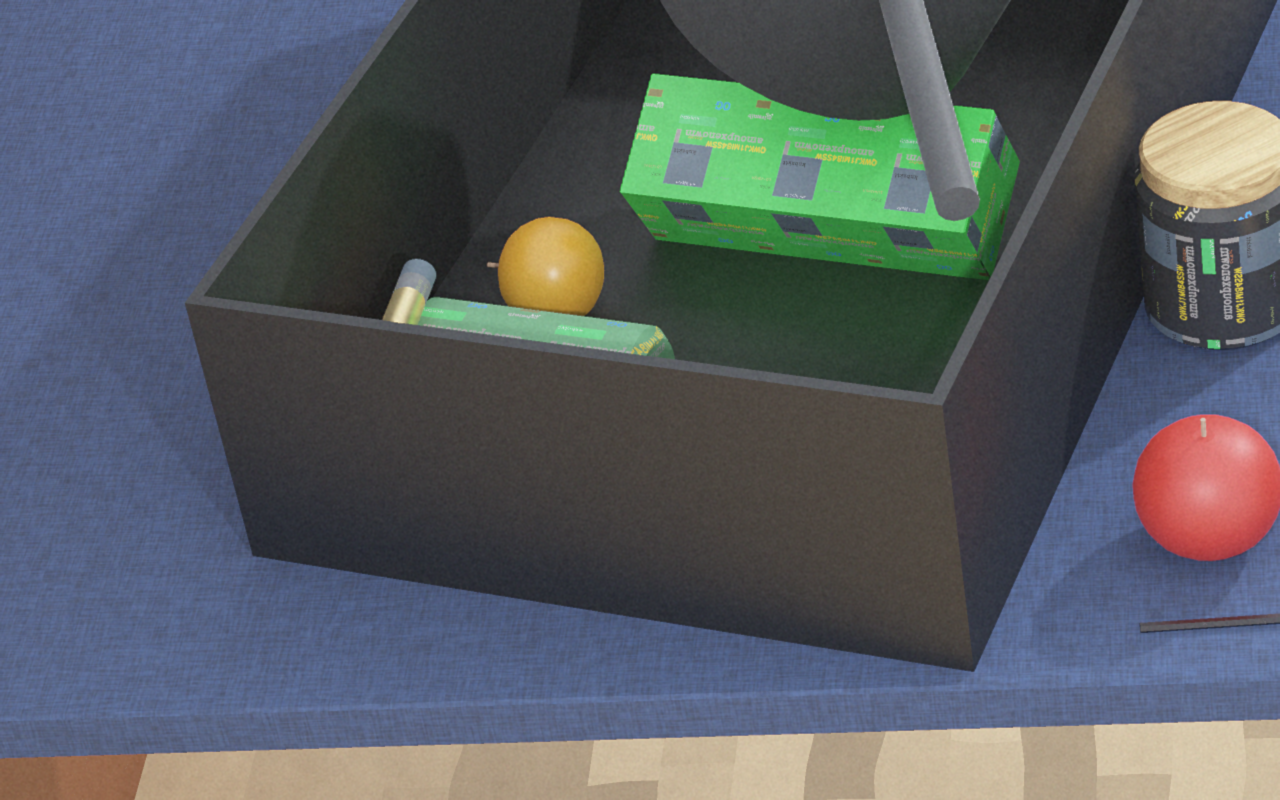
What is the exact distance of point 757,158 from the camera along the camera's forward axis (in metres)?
2.160

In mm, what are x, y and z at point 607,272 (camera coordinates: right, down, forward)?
(-18, -72, 2219)

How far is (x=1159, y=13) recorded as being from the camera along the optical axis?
6.864 feet

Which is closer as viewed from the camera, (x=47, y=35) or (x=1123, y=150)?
(x=1123, y=150)

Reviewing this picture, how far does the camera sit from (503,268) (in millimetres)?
2159

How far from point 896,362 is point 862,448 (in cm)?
26.7

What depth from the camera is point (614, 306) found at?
2193mm

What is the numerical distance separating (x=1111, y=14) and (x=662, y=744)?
0.842m

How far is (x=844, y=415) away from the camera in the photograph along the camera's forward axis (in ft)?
6.065

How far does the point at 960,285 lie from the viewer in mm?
2164

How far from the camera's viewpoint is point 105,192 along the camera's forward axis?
2357 mm

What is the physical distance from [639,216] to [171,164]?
1.078ft

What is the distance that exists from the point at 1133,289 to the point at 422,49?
412mm

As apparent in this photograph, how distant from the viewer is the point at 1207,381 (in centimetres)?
207.5

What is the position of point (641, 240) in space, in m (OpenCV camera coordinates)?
(0.001, -0.091, 2.238)

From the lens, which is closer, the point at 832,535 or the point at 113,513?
the point at 832,535

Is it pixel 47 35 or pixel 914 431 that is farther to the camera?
pixel 47 35

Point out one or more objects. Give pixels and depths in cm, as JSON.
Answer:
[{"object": "jar", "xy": [1211, 224], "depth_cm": 203.4}]
